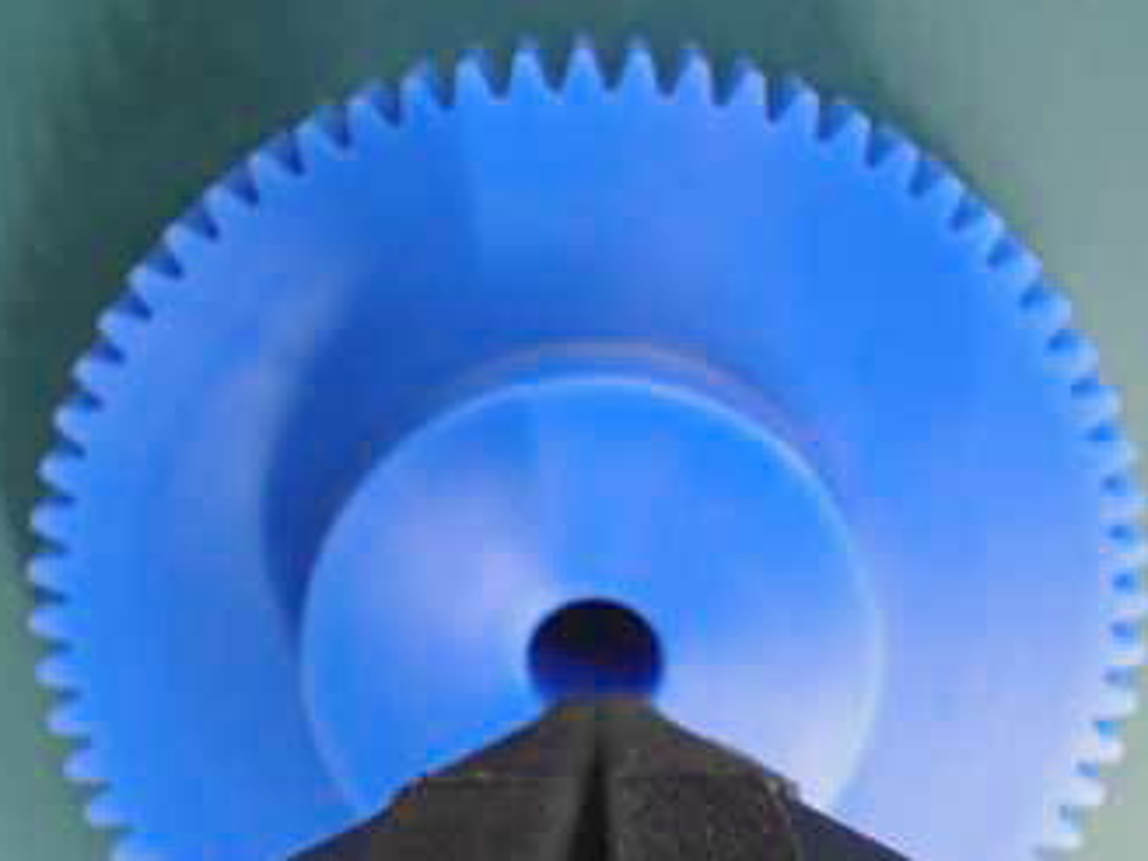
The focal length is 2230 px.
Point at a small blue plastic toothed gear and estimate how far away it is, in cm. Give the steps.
Position in the image: (547, 383)
Edges: (42, 475), (1127, 466)
Apparent span = sqrt((1127 - 42)^2 + (475 - 466)^2) = 1085 px
True span: about 10.0 cm
Depth = focal length * true span / apparent span = 2230 * 10.0 / 1085 = 20.6 cm
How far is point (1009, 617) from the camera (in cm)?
20.9
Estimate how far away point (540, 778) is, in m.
0.140
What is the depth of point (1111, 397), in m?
0.205
